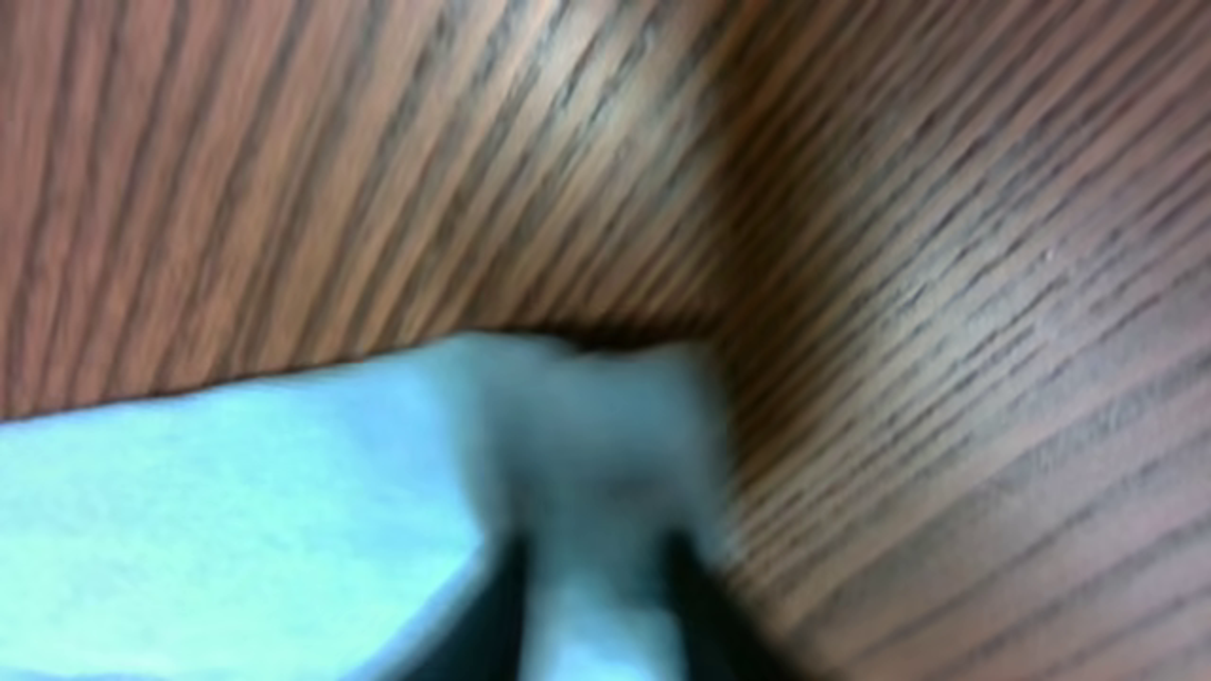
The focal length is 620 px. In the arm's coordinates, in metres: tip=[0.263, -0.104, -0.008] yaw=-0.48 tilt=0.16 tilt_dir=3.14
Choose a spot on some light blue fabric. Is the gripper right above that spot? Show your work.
Light blue fabric: pixel (250, 523)
Spot straight below the gripper: (598, 563)
Gap right in the picture ~ -0.060 m
Gap up in the picture ~ -0.002 m
Picture right, in the arm's axes = (cos(yaw), sin(yaw)) = (cos(-0.48), sin(-0.48)) = (0.887, -0.462)
Picture up, in the arm's axes = (-sin(yaw), cos(yaw)) = (0.462, 0.887)
Move = gap right * picture right + gap up * picture up = -0.060 * (0.887, -0.462) + (-0.002) * (0.462, 0.887) = (-0.054, 0.026) m
New position = tip + move = (0.263, -0.104) + (-0.054, 0.026) = (0.209, -0.078) m
Length of the move = sqrt((-0.054)**2 + 0.026**2) = 0.060 m
Lined up (within 0.02 m)? 0.060 >= 0.02, so no
